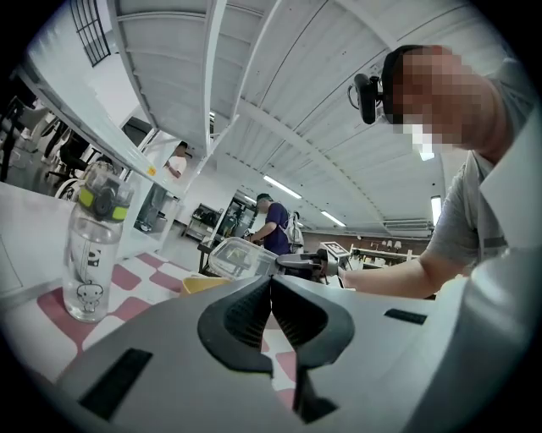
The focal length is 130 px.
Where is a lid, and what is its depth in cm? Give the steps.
Pixel: (240, 259)
Edges: (208, 258), (275, 258)
Size in the image = 275 − 208 = 67 px
Real size ≈ 15.4 cm
Distance from the camera = focal length × real size ÷ size in the image = 130 × 15.4 ÷ 67 = 29.9 cm
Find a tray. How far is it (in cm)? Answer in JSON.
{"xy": [199, 286], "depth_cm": 26.0}
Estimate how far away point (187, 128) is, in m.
0.708
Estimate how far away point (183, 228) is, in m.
3.918
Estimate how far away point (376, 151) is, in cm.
168.7
